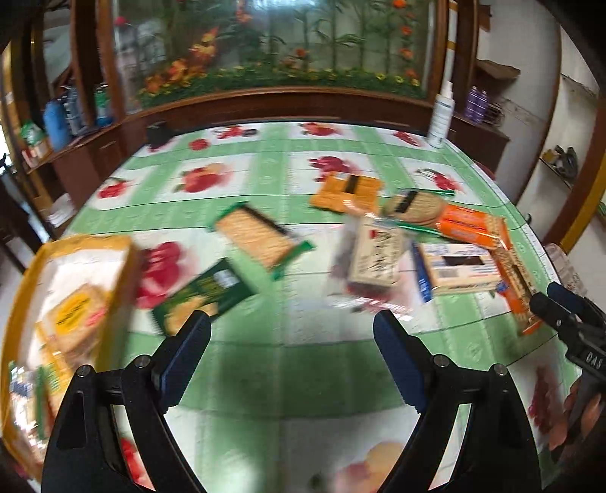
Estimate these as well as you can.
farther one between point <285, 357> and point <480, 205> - Point <480, 205>
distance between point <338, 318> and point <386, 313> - 3 inches
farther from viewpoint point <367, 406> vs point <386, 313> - Point <367, 406>
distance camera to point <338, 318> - 7 inches
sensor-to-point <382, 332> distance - 4 inches
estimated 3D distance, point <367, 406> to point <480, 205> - 14 inches
